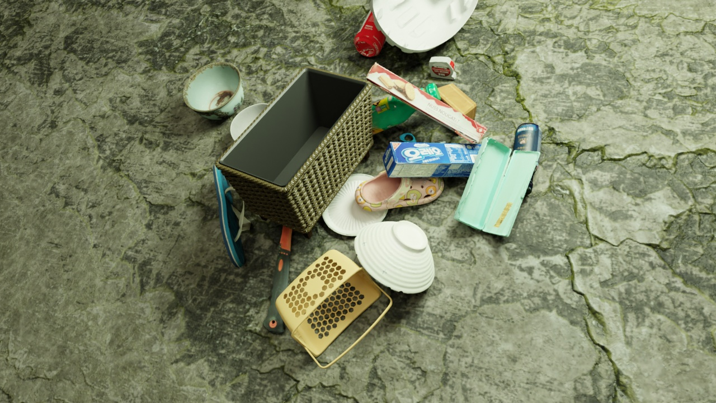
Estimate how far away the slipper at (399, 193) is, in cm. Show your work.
Edges: (354, 194), (443, 181)
True size across the view ≈ 19.4 cm
Apparent size = √((443 - 354)² + (194 - 181)²) = 90 px
Focal length ≈ 510 px
Distance from the camera = focal length × true size / apparent size = 510 × 19.4 / 90 = 109.9 cm
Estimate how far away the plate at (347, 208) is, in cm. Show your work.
Edges: (374, 177), (334, 232)
True size across the view ≈ 15.2 cm
Apparent size = √((374 - 334)² + (232 - 177)²) = 68 px
Distance from the camera = focal length × true size / apparent size = 510 × 15.2 / 68 = 114.0 cm
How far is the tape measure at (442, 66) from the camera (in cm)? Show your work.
Edges: (429, 67), (454, 67)
True size across the view ≈ 6.2 cm
Apparent size = 454 - 429 = 25 px
Distance from the camera = focal length × true size / apparent size = 510 × 6.2 / 25 = 126.5 cm
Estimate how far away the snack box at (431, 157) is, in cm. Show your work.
Edges: (382, 159), (475, 159)
True size across the view ≈ 19.6 cm
Apparent size = 475 - 382 = 93 px
Distance from the camera = focal length × true size / apparent size = 510 × 19.6 / 93 = 107.5 cm
